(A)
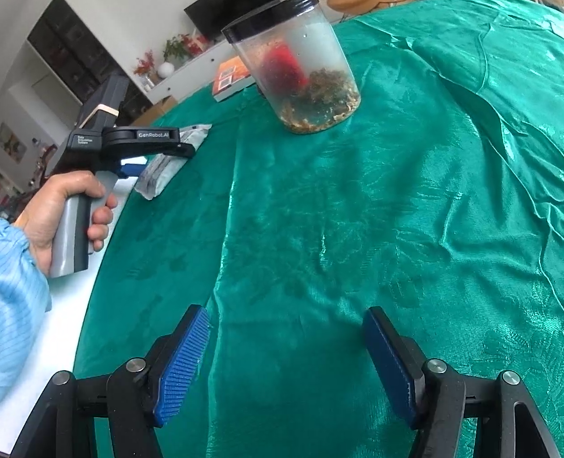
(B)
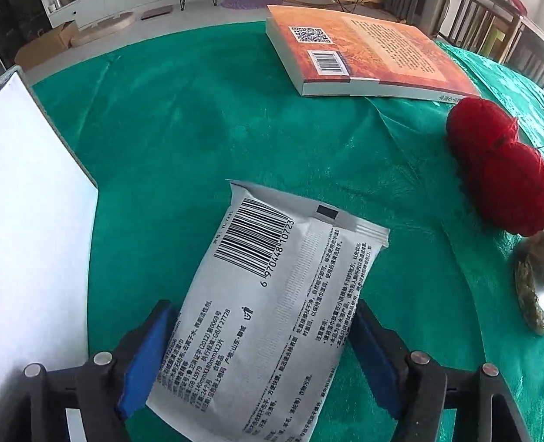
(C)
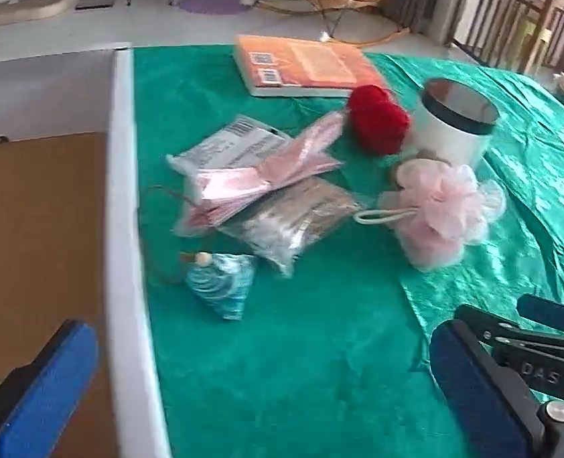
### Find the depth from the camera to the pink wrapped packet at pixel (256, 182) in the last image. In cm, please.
Roughly 33.8 cm from the viewpoint.

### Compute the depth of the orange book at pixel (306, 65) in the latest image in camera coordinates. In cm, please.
The orange book at pixel (306, 65) in the latest image sits about 55.0 cm away.

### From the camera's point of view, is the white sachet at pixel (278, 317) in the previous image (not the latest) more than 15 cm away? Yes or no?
No

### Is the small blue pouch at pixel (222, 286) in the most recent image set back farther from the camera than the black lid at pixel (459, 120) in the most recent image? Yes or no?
No

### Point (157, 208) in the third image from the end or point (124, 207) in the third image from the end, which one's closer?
Pretty sure it's point (157, 208) in the third image from the end.

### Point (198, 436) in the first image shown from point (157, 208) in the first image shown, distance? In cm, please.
It's about 24.7 cm.

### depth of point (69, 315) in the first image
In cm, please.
Approximately 22.8 cm.

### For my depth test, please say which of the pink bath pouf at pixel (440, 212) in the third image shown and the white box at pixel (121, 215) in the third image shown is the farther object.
The pink bath pouf is the more distant one.

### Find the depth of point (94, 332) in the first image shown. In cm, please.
Depth: 22.3 cm.

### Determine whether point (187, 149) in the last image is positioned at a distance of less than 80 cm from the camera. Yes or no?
Yes

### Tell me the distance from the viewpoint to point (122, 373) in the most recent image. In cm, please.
15.5 cm or so.

